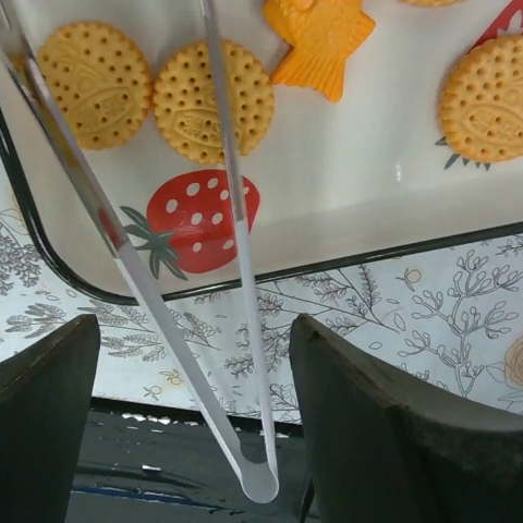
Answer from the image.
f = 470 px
(1) left shift needed to align gripper with the white tray located at (x=382, y=174)? Yes or no?
Solution: No
(2) left shift needed to align gripper with the cookies located at (x=94, y=82)? Yes or no?
Solution: Yes
(3) Going 45 mm along the direction the fingers point: short of the white tray located at (x=382, y=174) still? Yes or no?
Solution: Yes
